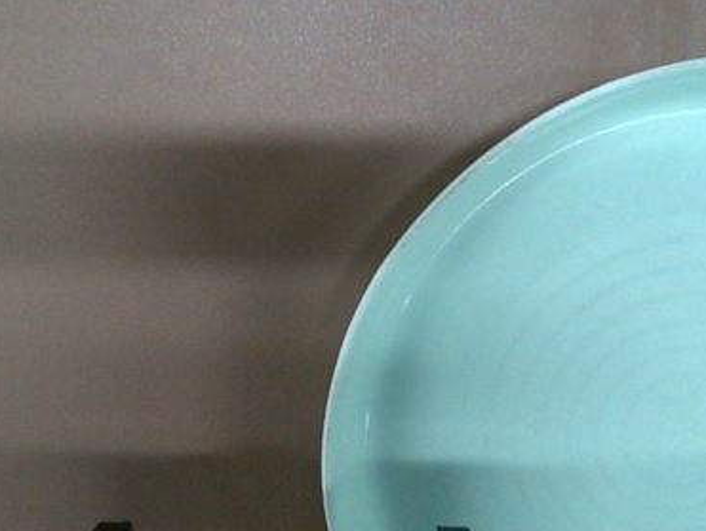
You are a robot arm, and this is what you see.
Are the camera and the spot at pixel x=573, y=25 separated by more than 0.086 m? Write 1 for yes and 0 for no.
1
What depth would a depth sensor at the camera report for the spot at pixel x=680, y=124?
Around 0.172 m.
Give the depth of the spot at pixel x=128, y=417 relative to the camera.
Roughly 0.183 m.
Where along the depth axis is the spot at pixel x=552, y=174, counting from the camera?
Roughly 0.173 m.
